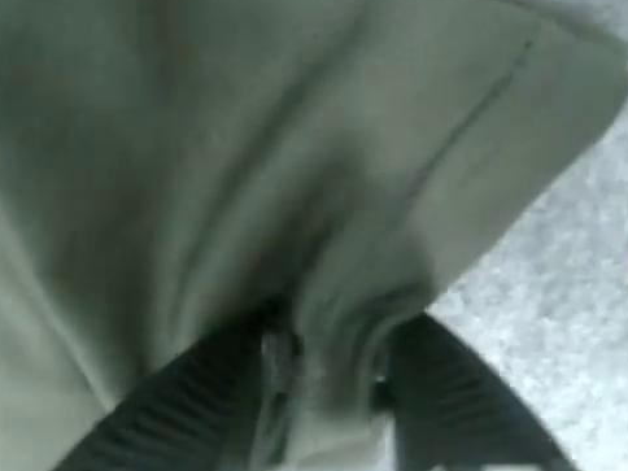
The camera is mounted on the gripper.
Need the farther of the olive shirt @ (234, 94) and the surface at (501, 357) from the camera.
I think the surface at (501, 357).
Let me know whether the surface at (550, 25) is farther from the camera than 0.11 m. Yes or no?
no
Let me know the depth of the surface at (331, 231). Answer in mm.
Estimated at 105 mm.
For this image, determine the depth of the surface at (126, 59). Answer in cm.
Around 8 cm.
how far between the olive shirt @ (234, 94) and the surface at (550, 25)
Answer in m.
roughly 0.05 m
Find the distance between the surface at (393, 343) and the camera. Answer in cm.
Its depth is about 11 cm.
